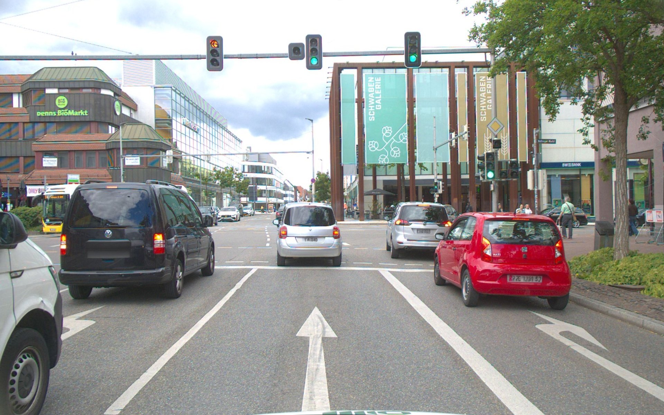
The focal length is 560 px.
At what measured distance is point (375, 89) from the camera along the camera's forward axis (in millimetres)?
47716

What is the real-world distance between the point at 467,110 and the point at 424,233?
34.0 metres

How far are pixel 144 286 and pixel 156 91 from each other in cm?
7010

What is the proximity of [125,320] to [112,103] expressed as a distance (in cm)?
5959

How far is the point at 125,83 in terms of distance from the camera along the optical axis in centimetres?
7415

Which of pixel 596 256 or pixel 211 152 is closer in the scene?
pixel 596 256

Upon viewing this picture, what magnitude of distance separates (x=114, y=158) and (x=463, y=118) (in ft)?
109

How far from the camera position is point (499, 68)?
1240 cm

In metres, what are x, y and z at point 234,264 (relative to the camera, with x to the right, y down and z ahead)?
(-2.72, 1.51, 14.81)

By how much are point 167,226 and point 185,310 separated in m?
1.41

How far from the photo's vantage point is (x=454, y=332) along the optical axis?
696 centimetres

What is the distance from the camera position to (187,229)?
32.3 feet

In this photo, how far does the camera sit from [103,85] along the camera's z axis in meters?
60.9

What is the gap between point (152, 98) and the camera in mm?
74192

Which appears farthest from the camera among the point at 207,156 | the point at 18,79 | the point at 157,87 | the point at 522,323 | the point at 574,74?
the point at 157,87

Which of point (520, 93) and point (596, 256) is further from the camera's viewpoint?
point (520, 93)

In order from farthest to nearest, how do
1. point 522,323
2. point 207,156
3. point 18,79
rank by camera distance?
point 18,79 > point 207,156 > point 522,323

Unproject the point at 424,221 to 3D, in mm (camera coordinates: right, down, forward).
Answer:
(2518, 485, 16184)

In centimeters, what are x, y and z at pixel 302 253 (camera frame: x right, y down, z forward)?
(-84, 114, 1342)

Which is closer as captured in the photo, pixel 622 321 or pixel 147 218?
pixel 622 321

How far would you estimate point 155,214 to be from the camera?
8579 millimetres

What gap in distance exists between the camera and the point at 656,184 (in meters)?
20.4

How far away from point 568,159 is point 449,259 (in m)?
44.5
